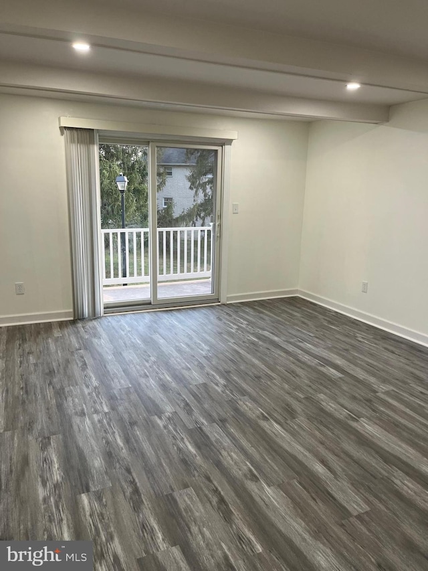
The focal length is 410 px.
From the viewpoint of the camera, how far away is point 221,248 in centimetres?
543

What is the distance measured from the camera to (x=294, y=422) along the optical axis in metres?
2.74

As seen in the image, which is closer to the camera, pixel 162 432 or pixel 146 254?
pixel 162 432

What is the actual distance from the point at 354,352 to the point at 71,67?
138 inches

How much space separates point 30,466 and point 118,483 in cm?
52

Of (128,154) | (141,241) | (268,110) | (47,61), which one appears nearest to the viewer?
(47,61)

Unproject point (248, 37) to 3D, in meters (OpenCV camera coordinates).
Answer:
(0.22, -1.59, 2.63)

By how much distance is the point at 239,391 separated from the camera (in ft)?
10.3

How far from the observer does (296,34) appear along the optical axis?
8.80 ft

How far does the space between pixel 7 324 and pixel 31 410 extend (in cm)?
198

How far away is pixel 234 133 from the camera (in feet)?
16.6

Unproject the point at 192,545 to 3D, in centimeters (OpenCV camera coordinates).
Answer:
(-9, 111, 175)

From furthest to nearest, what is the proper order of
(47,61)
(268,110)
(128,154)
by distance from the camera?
(128,154) → (268,110) → (47,61)

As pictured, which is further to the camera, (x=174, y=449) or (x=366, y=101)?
(x=366, y=101)

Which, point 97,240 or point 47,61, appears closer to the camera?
point 47,61

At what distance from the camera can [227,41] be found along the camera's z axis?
2584 millimetres

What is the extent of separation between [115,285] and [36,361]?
9.17 feet

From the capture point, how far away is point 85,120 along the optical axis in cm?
431

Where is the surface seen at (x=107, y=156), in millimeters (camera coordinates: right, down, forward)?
(-1322, -1600, 5105)

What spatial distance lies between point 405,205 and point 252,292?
2.27m

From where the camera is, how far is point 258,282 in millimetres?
5777

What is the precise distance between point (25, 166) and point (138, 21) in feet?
7.94

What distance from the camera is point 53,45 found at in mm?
2672
